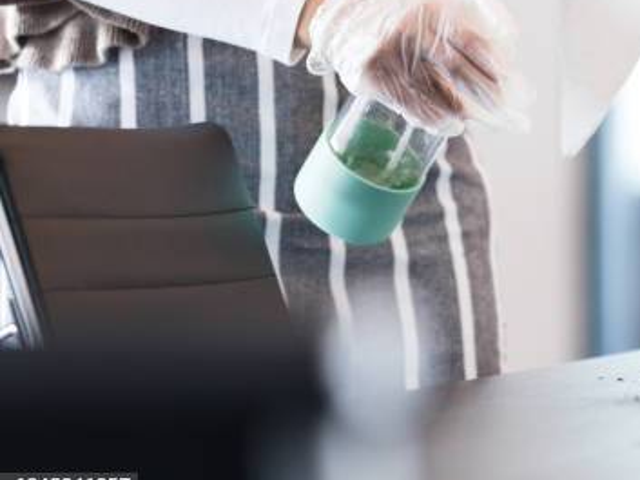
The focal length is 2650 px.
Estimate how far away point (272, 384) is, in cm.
138.3
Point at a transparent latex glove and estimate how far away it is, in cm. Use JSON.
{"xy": [408, 49], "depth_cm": 208.8}
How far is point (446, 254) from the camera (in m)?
2.415
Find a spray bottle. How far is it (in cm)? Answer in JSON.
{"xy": [392, 142], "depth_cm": 208.9}
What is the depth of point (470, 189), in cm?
247.0
